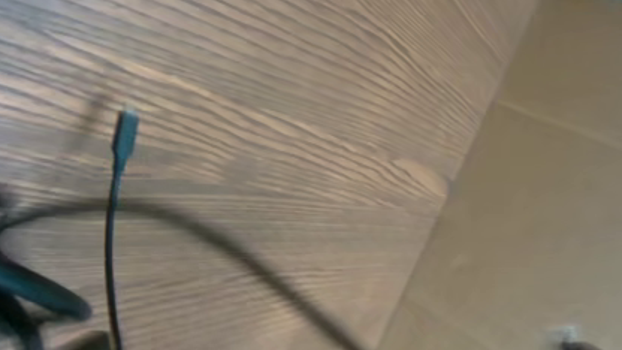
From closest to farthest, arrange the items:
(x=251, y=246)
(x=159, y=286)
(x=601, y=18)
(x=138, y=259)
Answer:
1. (x=138, y=259)
2. (x=159, y=286)
3. (x=251, y=246)
4. (x=601, y=18)

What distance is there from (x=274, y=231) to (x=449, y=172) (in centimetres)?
41.1

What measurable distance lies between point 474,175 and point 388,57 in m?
0.379

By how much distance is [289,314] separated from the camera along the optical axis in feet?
1.954

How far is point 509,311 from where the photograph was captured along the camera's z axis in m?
0.764

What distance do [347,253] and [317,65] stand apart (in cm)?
28.8

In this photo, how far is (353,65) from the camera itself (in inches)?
19.30

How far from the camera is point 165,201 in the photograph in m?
0.381

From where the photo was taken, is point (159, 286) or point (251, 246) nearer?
point (159, 286)

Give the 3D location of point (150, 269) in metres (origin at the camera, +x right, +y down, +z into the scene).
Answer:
(-0.129, 0.077, 0.399)

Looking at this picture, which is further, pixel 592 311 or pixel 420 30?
pixel 592 311

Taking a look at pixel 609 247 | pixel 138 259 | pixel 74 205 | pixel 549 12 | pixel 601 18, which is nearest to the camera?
pixel 74 205

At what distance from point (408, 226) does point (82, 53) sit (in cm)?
57.8

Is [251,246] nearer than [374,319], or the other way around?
[251,246]

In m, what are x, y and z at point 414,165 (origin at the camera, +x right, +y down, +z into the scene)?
(0.150, -0.014, 0.693)

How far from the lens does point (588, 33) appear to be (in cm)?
74.8

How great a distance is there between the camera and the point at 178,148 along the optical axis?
1.218 ft

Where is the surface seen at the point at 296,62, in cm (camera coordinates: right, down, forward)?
(-1.1, -9.8, 42.7)

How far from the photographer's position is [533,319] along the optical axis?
74.1 cm

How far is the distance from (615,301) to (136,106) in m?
0.699

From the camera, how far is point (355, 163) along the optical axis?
56.9 centimetres

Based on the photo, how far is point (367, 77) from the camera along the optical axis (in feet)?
1.696

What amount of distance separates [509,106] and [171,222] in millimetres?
627
